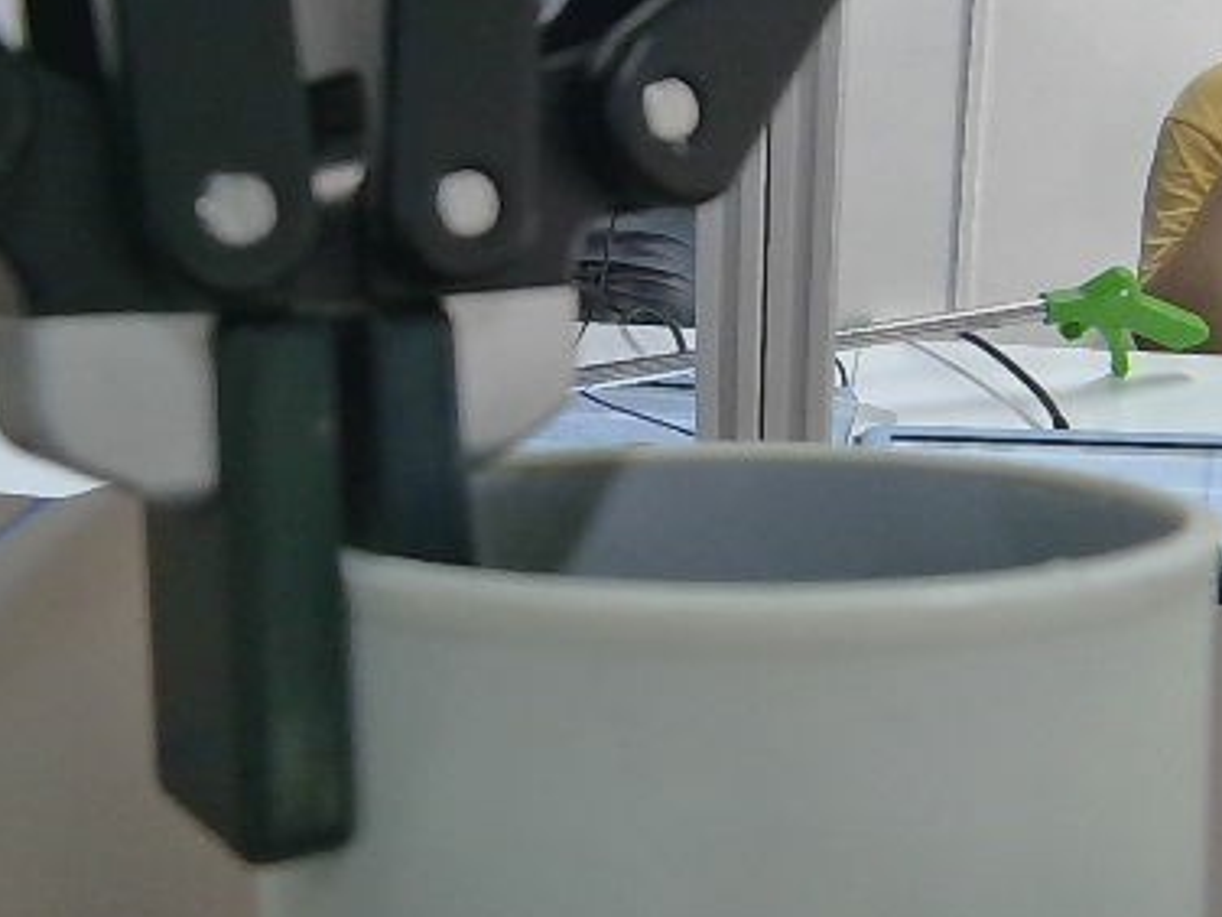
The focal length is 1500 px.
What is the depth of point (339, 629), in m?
0.12
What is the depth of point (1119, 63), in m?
2.44
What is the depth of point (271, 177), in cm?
11.7
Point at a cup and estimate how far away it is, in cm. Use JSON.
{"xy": [788, 762], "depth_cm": 10.9}
